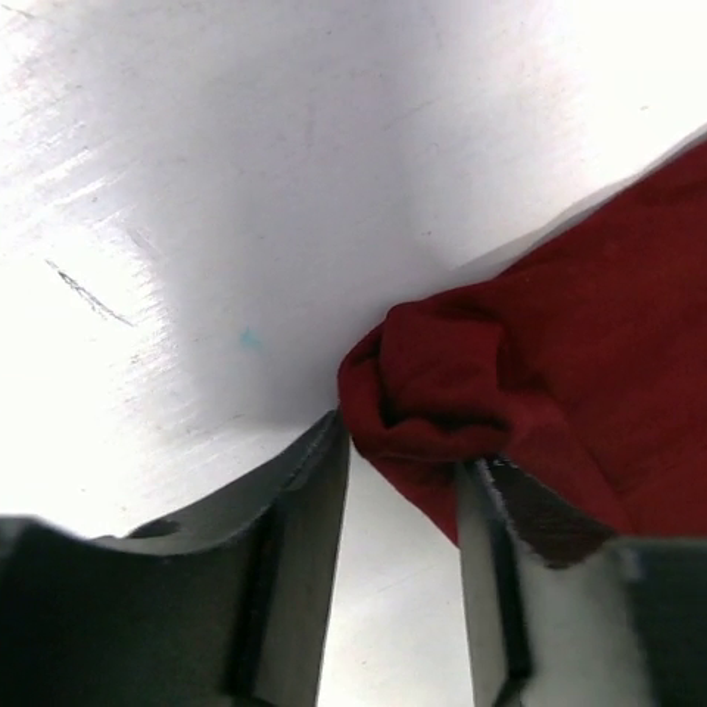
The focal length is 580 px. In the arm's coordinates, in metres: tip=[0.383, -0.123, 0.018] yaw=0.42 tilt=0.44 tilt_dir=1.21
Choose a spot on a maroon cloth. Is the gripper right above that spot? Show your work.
Maroon cloth: at (682, 361)
Going straight down, the gripper lands at: (400, 425)
Offset right in the picture ≈ 0.092 m
Offset up in the picture ≈ 0.000 m
Picture right, in the arm's axes = (cos(yaw), sin(yaw)) = (cos(0.42), sin(0.42)) = (0.913, 0.408)
Picture up, in the arm's axes = (-sin(yaw), cos(yaw)) = (-0.408, 0.913)
Move = offset right × picture right + offset up × picture up = 0.092 × (0.913, 0.408) + 0.000 × (-0.408, 0.913) = (0.084, 0.038) m
New position = tip + move = (0.383, -0.123) + (0.084, 0.038) = (0.467, -0.085) m
Distance to move = √(0.084² + 0.038²) = 0.092 m
Lined up (within 0.02 m)? 0.092 ≥ 0.02, so no
